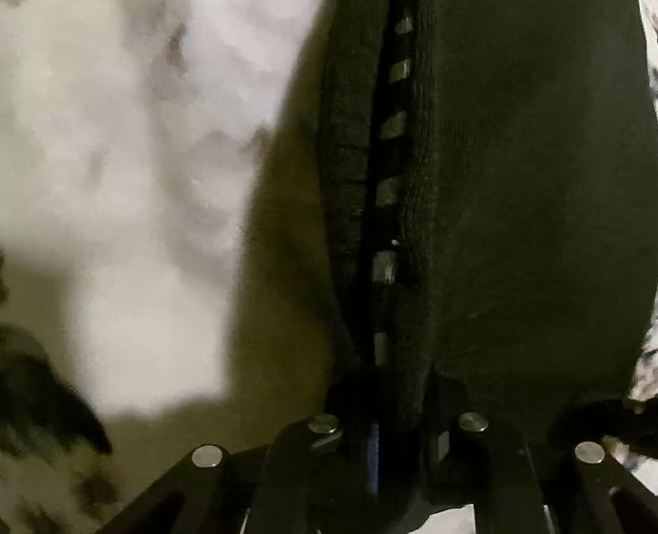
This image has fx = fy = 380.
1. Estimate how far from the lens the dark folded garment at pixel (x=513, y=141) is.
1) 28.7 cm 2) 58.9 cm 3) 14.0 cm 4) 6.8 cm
3
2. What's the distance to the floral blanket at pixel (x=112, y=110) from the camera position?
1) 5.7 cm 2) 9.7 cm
2
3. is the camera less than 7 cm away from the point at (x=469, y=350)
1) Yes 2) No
2
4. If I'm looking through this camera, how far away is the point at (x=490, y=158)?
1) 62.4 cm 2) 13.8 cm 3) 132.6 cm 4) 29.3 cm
2
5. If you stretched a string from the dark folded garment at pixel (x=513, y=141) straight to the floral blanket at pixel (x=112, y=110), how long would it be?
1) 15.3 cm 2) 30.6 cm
1
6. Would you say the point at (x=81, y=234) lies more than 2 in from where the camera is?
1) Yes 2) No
1
